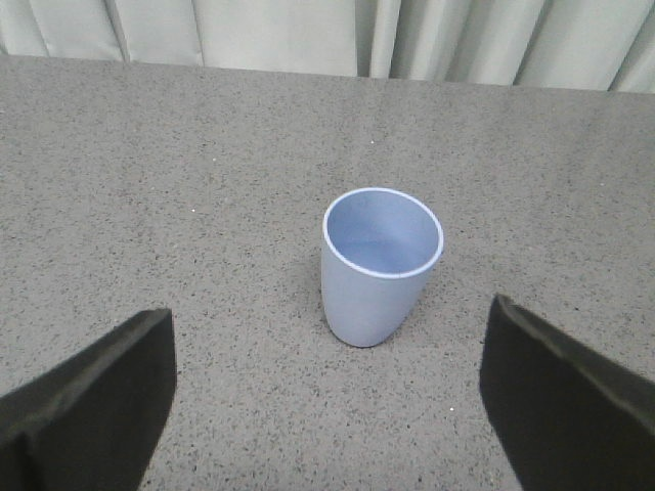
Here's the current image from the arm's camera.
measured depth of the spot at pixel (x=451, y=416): 34.8 centimeters
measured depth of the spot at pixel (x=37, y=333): 36.0 centimeters
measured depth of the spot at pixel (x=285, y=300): 40.1 centimeters
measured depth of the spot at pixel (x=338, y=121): 57.7 centimeters
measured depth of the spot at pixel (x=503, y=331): 9.9 centimeters
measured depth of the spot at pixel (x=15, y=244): 41.2 centimeters
